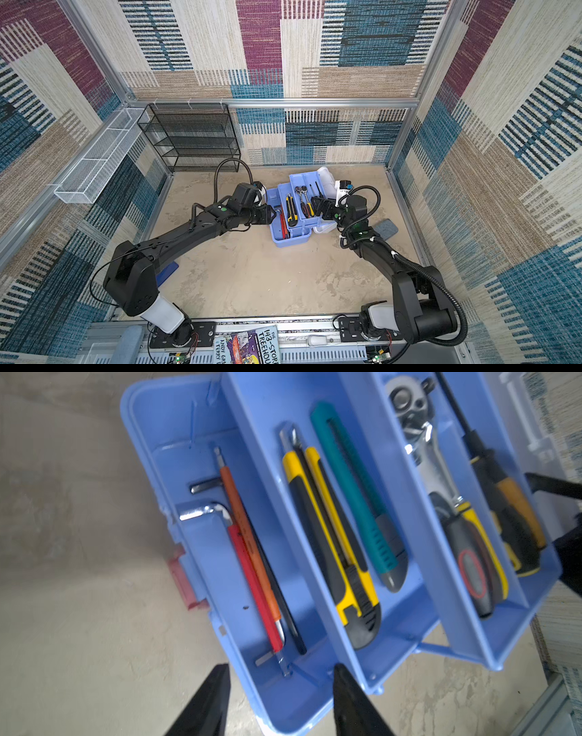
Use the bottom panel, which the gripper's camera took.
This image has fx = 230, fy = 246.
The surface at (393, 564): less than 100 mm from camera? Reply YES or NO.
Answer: NO
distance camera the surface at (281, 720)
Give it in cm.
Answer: 17.7
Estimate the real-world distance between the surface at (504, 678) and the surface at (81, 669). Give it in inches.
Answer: 23.6
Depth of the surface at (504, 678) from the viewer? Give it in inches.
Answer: 16.4
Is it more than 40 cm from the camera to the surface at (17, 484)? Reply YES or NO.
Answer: NO
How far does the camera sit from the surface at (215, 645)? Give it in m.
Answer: 0.220
